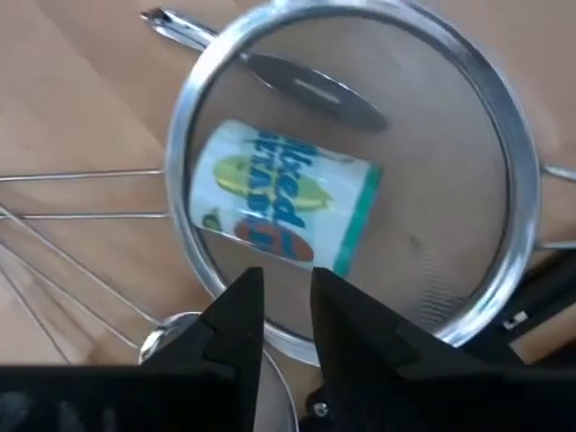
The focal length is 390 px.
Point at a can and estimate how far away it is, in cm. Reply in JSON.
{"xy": [285, 205], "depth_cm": 17.0}
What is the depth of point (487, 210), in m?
0.230
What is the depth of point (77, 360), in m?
0.285
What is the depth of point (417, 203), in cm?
23.5
